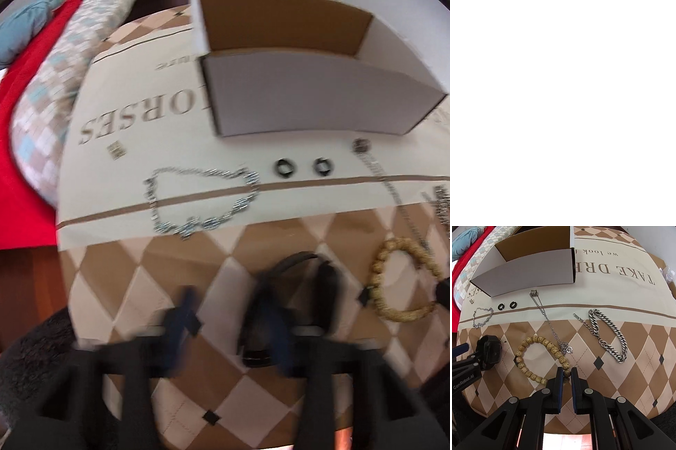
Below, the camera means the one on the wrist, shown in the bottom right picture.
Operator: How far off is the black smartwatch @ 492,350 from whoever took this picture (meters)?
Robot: roughly 0.135 meters
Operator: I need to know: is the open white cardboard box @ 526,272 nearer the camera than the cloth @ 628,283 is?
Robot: yep
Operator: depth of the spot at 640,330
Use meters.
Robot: roughly 0.138 meters
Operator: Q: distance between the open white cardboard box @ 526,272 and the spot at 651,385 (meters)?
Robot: roughly 0.270 meters
